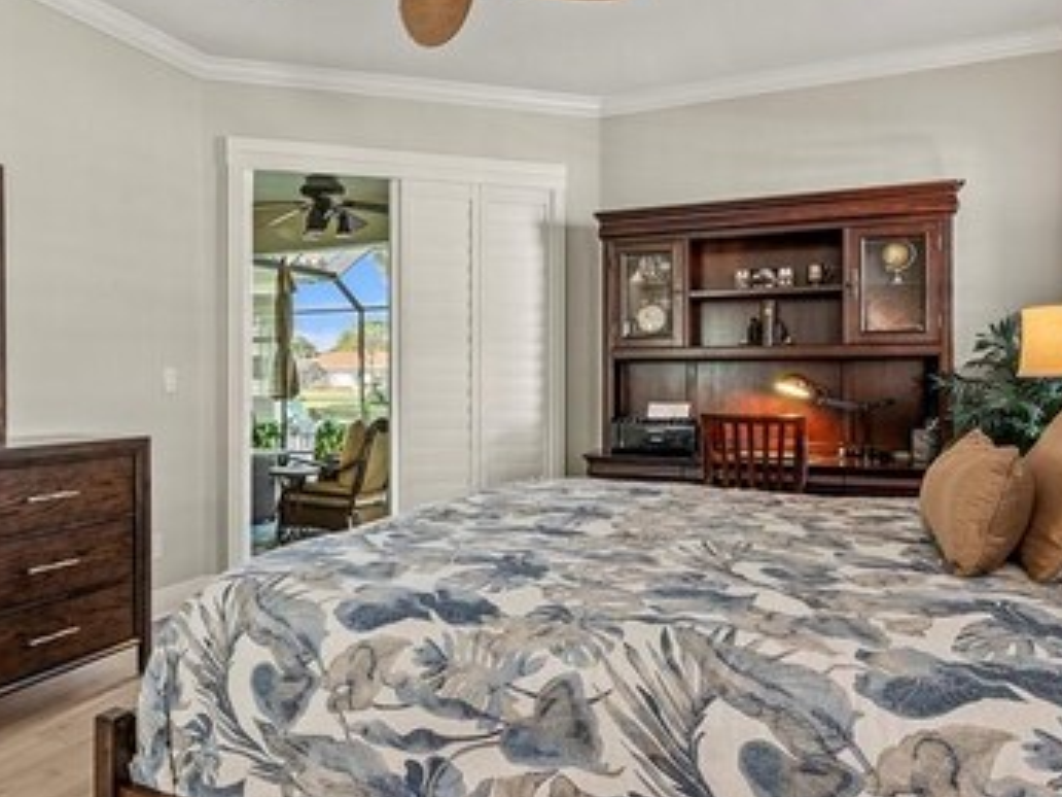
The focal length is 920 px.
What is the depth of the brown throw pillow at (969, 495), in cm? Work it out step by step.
Opposite edges: (976, 431), (976, 576)
True size ~ 26.9 cm
Apparent size = 576 - 431 = 145 px
Depth = focal length * true size / apparent size = 920 * 26.9 / 145 = 170.7 cm
